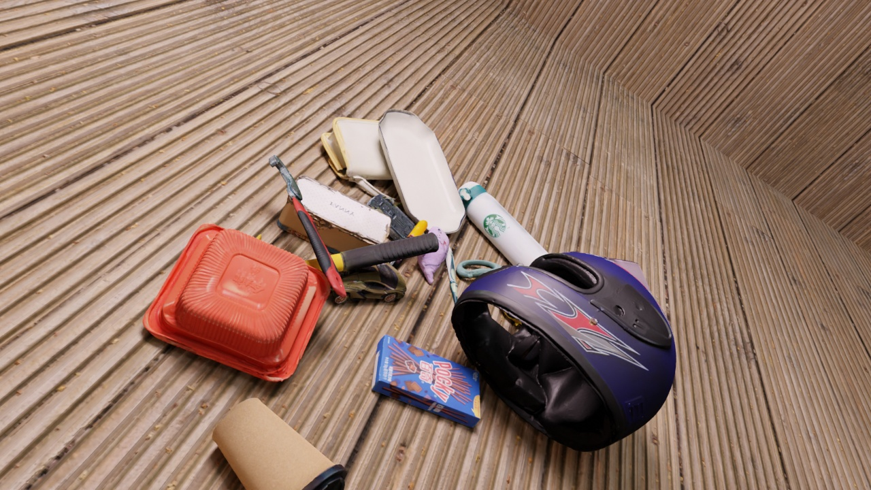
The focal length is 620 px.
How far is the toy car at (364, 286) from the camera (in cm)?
94.4
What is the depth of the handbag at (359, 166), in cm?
117.4
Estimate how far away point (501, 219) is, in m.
1.189
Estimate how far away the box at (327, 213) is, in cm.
99.3
